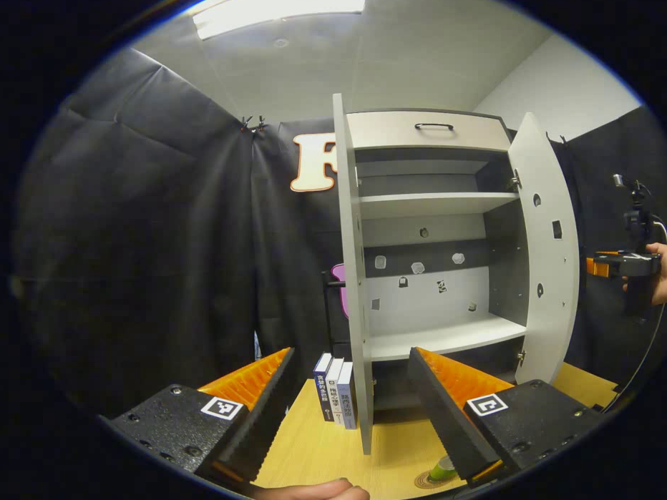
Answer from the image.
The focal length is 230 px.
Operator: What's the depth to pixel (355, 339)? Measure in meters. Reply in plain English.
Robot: In camera coordinates, pixel (355, 339) has a depth of 0.290 meters.
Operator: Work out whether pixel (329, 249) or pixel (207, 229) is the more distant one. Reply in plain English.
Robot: For pixel (329, 249) versus pixel (207, 229), the deeper object is pixel (329, 249).
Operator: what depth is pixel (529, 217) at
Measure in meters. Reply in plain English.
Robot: The distance between the camera and pixel (529, 217) comes out to 0.465 meters.
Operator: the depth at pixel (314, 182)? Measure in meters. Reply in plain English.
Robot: In camera coordinates, pixel (314, 182) has a depth of 0.931 meters.
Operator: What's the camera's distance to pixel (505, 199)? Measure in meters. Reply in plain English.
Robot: Pixel (505, 199) is at a depth of 0.556 meters.
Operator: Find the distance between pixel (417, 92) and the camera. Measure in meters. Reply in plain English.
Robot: The camera sees pixel (417, 92) at a depth of 1.588 meters.
